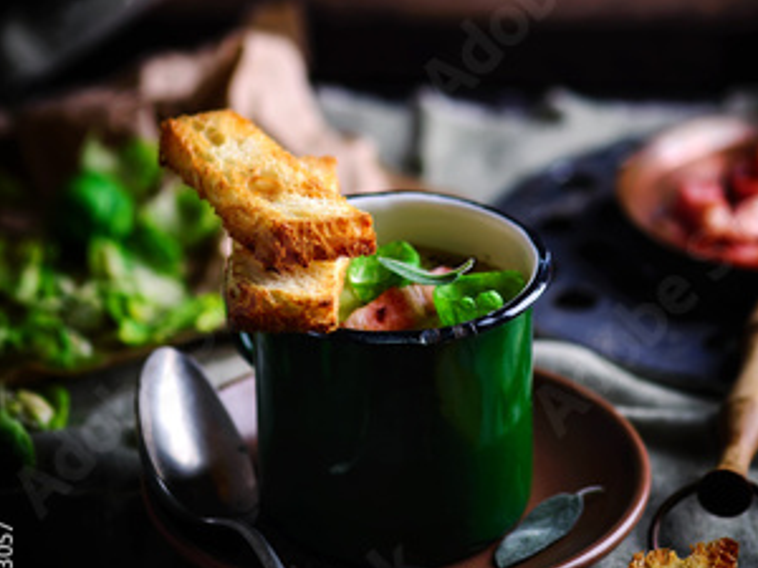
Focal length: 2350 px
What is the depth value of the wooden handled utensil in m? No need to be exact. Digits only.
0.68

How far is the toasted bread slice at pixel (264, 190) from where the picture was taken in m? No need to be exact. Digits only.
0.62

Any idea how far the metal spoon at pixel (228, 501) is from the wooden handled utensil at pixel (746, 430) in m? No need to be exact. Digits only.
0.15

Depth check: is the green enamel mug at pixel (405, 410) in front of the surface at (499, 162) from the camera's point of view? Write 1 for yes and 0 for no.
1

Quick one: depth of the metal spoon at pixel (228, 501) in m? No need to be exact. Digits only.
0.66

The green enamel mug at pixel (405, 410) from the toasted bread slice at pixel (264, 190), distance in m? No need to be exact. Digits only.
0.07

